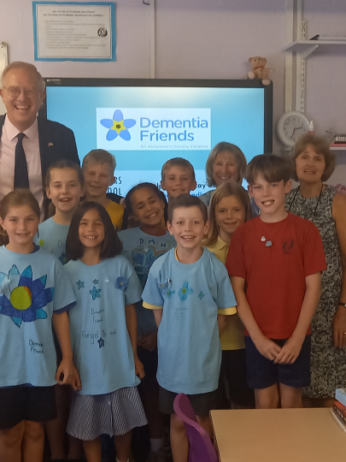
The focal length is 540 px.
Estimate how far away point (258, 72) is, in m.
3.311
